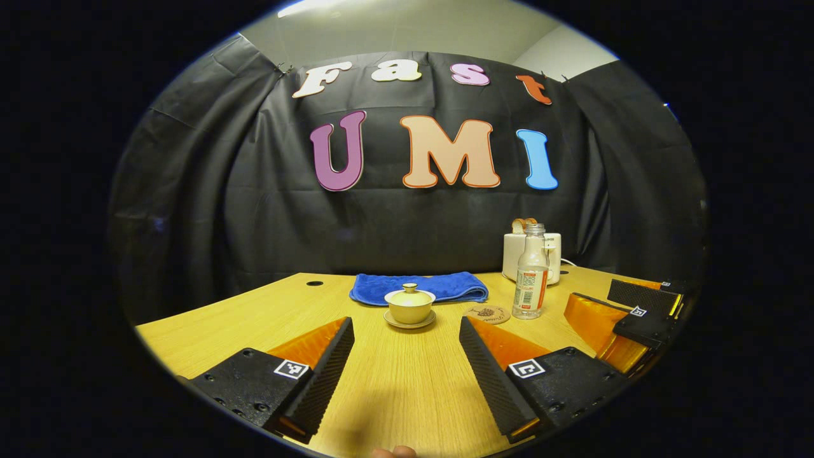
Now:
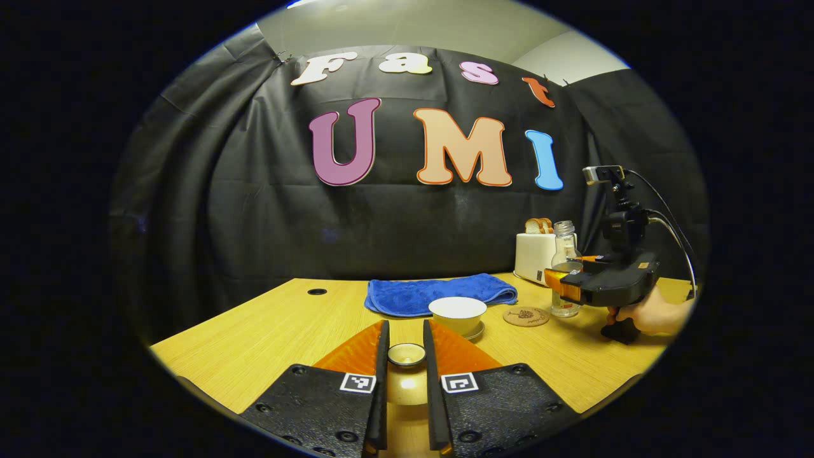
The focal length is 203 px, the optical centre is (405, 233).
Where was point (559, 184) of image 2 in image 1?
[553, 183]
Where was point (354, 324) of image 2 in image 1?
[333, 310]
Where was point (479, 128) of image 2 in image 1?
[465, 132]
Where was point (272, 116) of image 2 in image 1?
[277, 127]
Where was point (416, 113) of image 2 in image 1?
[402, 121]
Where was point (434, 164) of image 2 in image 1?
[418, 169]
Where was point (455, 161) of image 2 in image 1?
[440, 165]
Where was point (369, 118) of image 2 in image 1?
[357, 130]
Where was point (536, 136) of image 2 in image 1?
[528, 135]
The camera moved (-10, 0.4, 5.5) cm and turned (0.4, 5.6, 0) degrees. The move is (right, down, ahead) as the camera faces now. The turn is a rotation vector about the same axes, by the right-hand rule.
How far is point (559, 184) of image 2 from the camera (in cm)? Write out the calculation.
Same point in image 1: (553, 183)
Lens distortion: too large to triangulate
Estimated depth ≈ 63.8 cm
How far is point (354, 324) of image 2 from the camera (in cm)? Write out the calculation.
Same point in image 1: (333, 310)
Lens distortion: too large to triangulate
Estimated depth ≈ 31.1 cm
